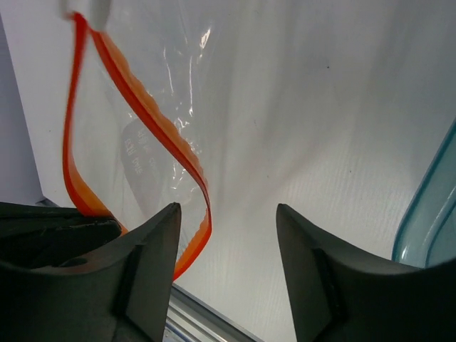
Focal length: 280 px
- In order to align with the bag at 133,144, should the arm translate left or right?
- left
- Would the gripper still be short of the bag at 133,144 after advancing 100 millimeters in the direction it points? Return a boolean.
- true
